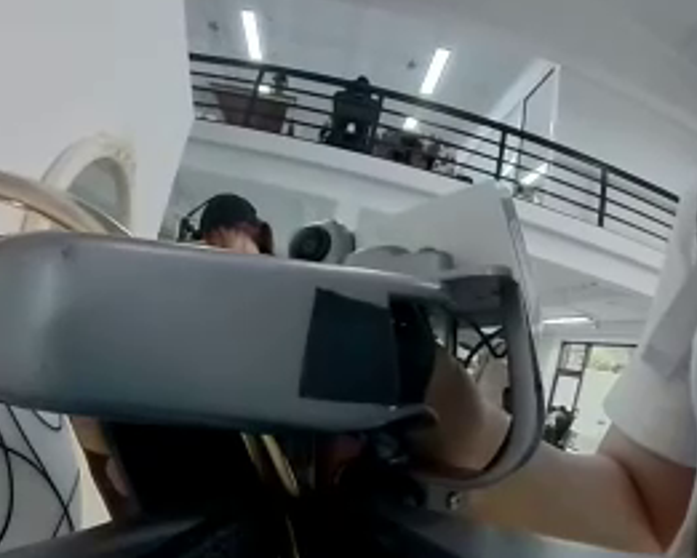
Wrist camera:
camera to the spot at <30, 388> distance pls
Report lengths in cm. 4.3 centimeters from the camera.
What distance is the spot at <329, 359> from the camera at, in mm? About 68 millimeters.
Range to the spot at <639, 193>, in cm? Its depth is about 447.1 centimeters.
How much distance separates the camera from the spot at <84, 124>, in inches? Close to 41.3 inches.
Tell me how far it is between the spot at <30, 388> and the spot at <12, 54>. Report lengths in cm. That's roughly 110.8 centimeters.
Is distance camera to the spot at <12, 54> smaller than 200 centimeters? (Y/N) Y
